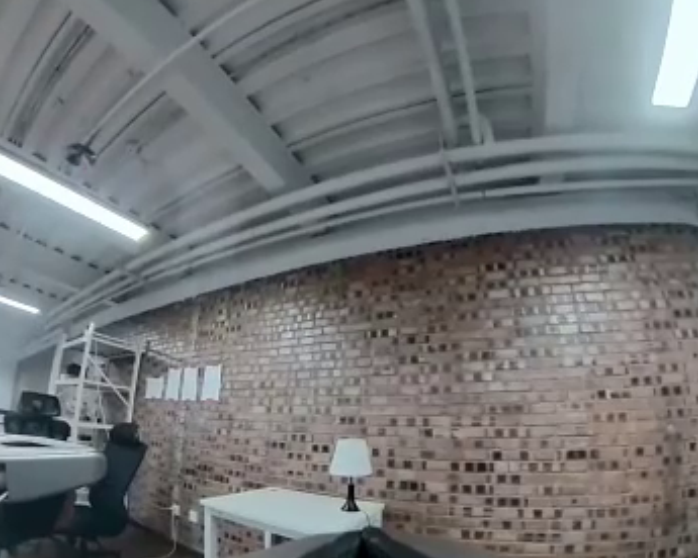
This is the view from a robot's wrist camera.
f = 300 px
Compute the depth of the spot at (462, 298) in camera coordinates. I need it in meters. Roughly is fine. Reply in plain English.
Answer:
The camera is 1.7 meters from the spot at (462, 298).
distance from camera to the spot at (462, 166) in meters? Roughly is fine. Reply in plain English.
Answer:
Estimated at 1.6 meters.
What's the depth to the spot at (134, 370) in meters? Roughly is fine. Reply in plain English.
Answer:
It's roughly 2.6 meters from the lens.
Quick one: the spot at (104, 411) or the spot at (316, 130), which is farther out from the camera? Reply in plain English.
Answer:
The spot at (104, 411) is more distant.
